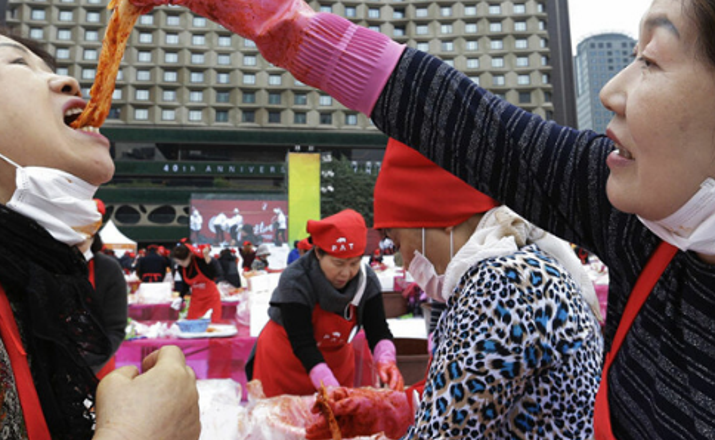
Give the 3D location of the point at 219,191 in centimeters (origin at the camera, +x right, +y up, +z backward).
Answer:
(-1053, 225, -4605)

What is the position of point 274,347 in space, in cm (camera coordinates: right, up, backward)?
(-58, -90, -423)

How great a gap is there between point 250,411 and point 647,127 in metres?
2.67

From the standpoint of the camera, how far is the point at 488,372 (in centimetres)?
140

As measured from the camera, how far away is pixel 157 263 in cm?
1316

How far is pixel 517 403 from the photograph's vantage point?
4.89 ft

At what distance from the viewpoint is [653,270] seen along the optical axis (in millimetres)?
1179

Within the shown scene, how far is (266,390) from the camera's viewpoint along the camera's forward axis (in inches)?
167

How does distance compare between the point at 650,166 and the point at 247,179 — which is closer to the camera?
the point at 650,166

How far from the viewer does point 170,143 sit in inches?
2154

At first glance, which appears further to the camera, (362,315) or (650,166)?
(362,315)

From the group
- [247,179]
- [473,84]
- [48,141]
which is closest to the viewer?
[473,84]

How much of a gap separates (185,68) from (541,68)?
34841 millimetres

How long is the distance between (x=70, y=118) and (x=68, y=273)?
42cm

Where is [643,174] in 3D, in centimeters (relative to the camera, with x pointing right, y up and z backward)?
(49, 8, -97)

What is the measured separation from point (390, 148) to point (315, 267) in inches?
77.3

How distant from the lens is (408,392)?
94.1 inches

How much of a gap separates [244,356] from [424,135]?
555 centimetres

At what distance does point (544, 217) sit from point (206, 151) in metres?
57.0

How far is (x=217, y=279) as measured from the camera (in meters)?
13.3

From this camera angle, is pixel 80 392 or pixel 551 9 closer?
pixel 80 392

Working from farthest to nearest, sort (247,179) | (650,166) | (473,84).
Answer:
(247,179) → (473,84) → (650,166)

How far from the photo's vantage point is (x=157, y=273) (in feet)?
42.6
